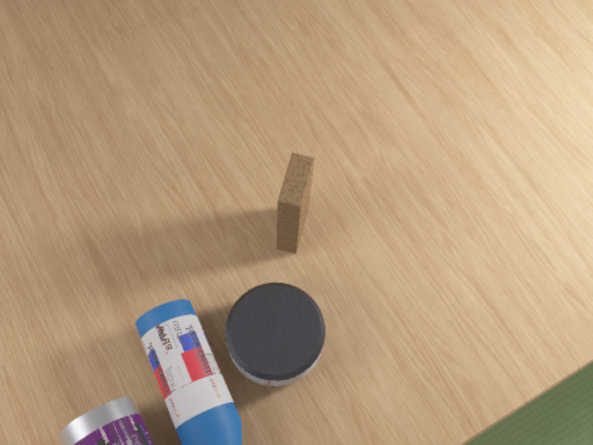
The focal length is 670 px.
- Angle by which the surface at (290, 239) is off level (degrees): 90 deg
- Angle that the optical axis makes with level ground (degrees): 67 deg
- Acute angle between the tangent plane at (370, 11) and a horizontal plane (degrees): 0 deg
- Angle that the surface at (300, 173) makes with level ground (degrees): 0 deg
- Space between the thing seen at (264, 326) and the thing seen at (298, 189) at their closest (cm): 4 cm
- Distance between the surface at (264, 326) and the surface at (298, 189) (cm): 12 cm
